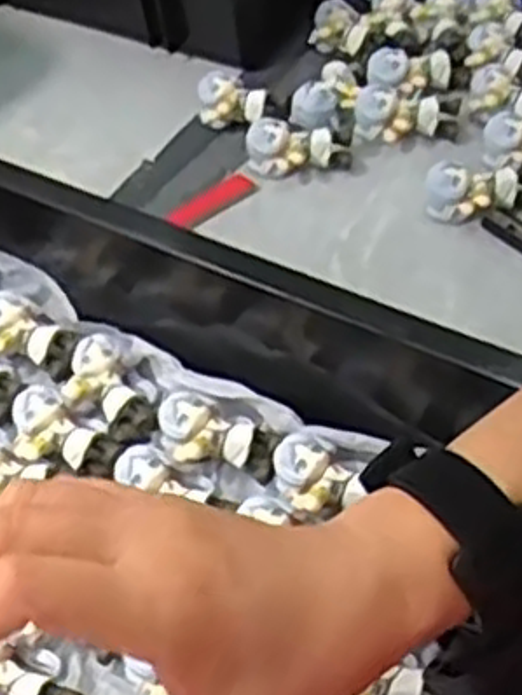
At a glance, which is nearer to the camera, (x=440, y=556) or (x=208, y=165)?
(x=440, y=556)

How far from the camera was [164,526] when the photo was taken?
0.949 ft

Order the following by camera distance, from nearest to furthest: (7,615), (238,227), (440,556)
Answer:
(7,615) → (440,556) → (238,227)

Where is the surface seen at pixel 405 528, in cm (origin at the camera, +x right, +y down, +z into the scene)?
(4.5, 5.6, 31.7)

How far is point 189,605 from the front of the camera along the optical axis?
0.268 meters

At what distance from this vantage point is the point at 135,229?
49.0 centimetres

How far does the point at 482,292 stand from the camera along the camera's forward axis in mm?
554

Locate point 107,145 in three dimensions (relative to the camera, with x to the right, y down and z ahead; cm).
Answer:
(-9.4, -12.2, 67.2)

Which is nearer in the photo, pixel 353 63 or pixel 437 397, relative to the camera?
pixel 437 397

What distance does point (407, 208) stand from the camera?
593 millimetres

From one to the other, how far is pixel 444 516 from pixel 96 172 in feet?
1.344

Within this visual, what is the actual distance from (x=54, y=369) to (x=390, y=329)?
0.628 ft

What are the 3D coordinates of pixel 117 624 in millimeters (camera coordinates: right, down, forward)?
(-36, 71, 263)

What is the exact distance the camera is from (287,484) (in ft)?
1.550

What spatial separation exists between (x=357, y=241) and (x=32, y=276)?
0.577ft

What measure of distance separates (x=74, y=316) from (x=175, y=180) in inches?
5.07

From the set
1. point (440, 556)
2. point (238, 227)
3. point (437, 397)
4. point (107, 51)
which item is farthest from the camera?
point (107, 51)

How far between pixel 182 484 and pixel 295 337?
3.65 inches

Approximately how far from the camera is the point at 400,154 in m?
0.615

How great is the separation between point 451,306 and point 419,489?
0.800ft

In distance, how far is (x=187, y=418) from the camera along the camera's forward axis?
19.44 inches

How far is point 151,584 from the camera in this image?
0.881 feet
